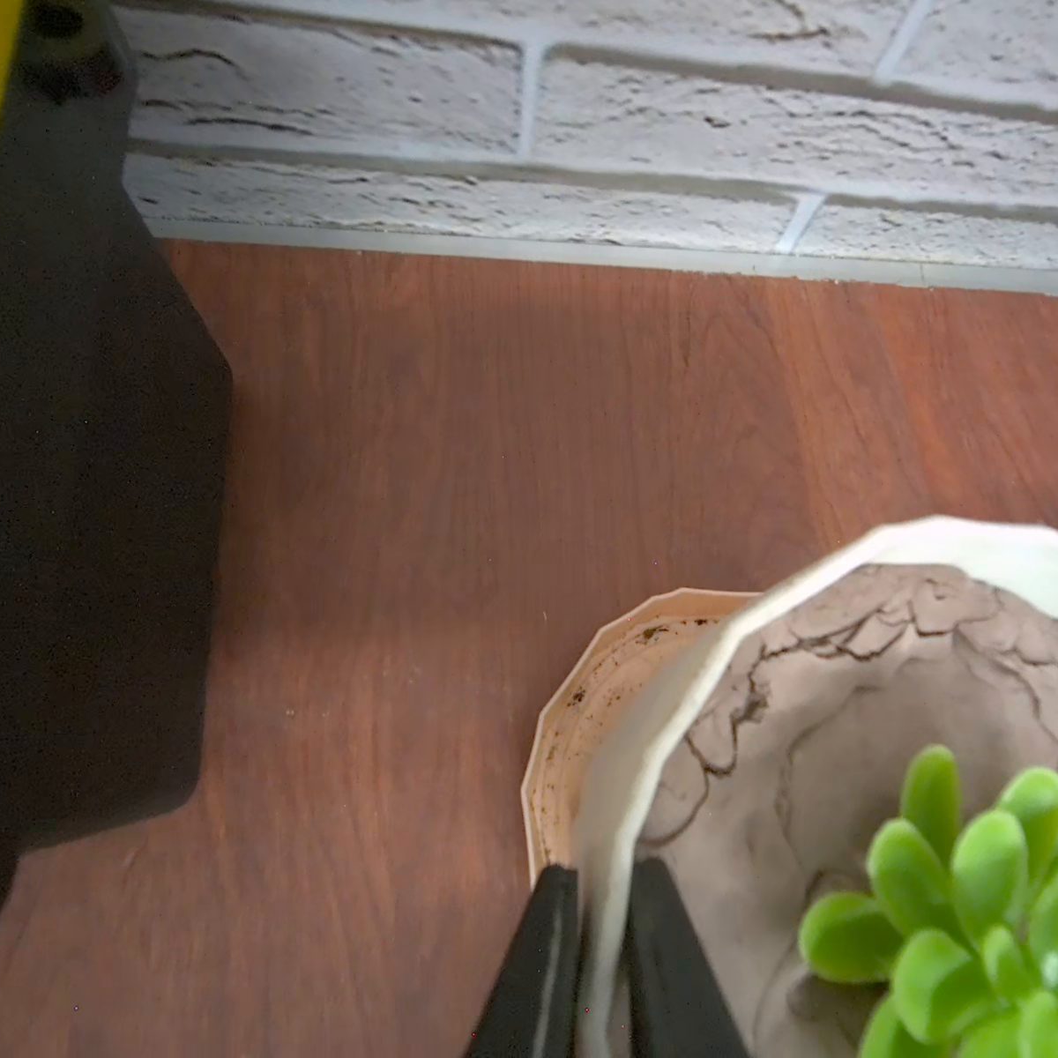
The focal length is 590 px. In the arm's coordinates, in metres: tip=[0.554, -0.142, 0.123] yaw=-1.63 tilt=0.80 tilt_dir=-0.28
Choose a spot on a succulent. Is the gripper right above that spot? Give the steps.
Succulent: pixel (1023, 942)
Where the gripper would land: (608, 882)
Gap right in the image ≈ 0.067 m
Gap up in the image ≈ -0.009 m
Image right, in the arm's axes = (cos(yaw), sin(yaw)) = (cos(-1.63), sin(-1.63)) = (-0.059, -0.998)
Image up, in the arm's axes = (-sin(yaw), cos(yaw)) = (0.998, -0.059)
Move = gap right × image right + gap up × image up = 0.067 × (-0.059, -0.998) + (-0.009) × (0.998, -0.059) = (-0.013, -0.066) m
New position = tip + move = (0.554, -0.142) + (-0.013, -0.066) = (0.541, -0.208) m
Distance to move = √((-0.013)² + (-0.066)²) = 0.067 m
Lined up (within 0.02 m)? 0.067 ≥ 0.02, so no
